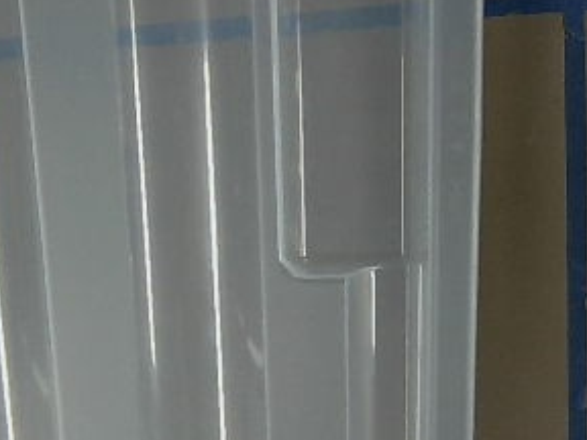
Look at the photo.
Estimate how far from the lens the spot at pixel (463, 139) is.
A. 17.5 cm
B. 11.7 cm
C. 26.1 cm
C. 26.1 cm
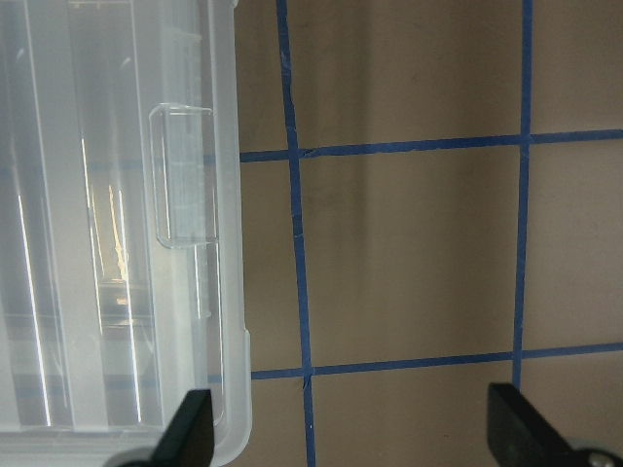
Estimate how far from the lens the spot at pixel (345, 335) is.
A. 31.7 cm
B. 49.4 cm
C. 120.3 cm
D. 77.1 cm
B. 49.4 cm
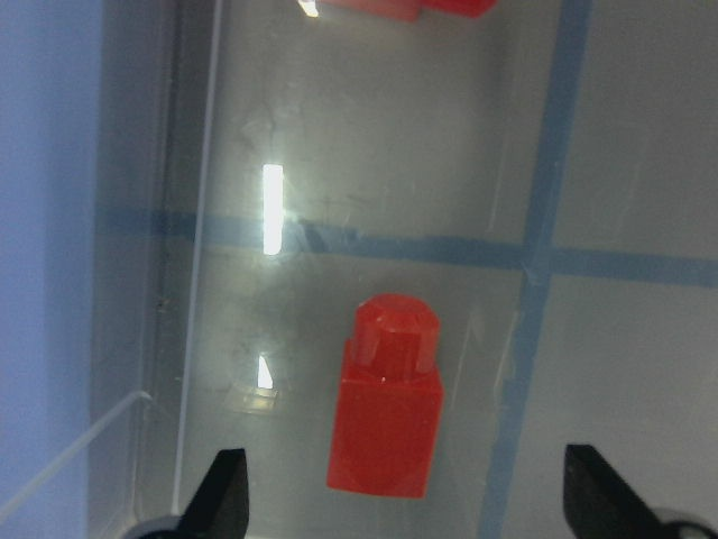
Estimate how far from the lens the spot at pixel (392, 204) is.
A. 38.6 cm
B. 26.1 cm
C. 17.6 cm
C. 17.6 cm
